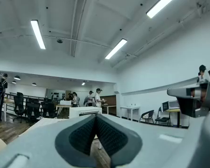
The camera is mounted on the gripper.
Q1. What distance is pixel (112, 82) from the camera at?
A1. 4363mm

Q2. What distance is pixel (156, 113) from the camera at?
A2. 2435mm

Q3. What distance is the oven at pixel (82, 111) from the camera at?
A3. 855mm

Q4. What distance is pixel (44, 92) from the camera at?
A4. 4573mm

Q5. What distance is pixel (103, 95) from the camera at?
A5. 6259mm

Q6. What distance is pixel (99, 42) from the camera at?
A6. 2762mm

